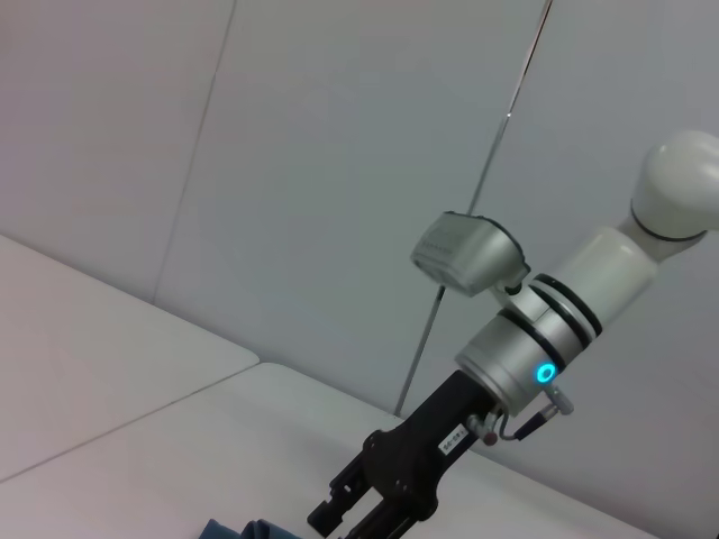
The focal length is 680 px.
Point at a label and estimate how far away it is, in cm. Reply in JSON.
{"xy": [457, 435], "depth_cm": 47.0}
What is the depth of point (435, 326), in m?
0.847
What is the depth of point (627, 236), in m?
0.499
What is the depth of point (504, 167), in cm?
80.2
